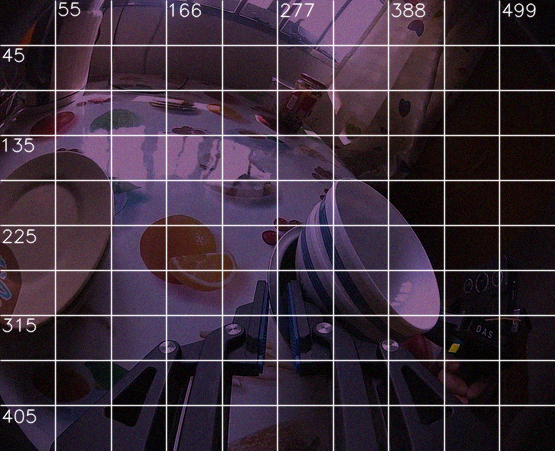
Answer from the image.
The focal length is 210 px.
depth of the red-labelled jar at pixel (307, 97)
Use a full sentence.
The distance from the camera to the red-labelled jar at pixel (307, 97) comes out to 386 mm.

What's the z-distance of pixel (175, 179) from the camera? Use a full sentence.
From the viewpoint of this photo, pixel (175, 179) is 198 mm away.

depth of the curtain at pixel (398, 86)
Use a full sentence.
The curtain at pixel (398, 86) has a depth from the camera of 491 mm.

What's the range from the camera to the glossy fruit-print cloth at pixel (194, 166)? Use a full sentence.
The z-distance from the camera to the glossy fruit-print cloth at pixel (194, 166) is 223 mm.

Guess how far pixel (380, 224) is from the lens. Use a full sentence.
From the viewpoint of this photo, pixel (380, 224) is 157 mm away.

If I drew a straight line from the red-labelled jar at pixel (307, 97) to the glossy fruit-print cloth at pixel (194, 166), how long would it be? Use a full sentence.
The vector from the red-labelled jar at pixel (307, 97) to the glossy fruit-print cloth at pixel (194, 166) has a length of 313 mm.

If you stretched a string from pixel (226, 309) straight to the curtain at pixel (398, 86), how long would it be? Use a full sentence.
In the real scene, pixel (226, 309) and the curtain at pixel (398, 86) are separated by 776 mm, point to point.

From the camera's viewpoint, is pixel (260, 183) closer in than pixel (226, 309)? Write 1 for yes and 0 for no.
0

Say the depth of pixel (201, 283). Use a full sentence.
Looking through the camera, pixel (201, 283) is about 150 mm away.

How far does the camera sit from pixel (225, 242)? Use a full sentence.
The camera is separated from pixel (225, 242) by 183 mm.

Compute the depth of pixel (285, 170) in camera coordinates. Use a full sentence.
The estimated depth of pixel (285, 170) from the camera is 312 mm.

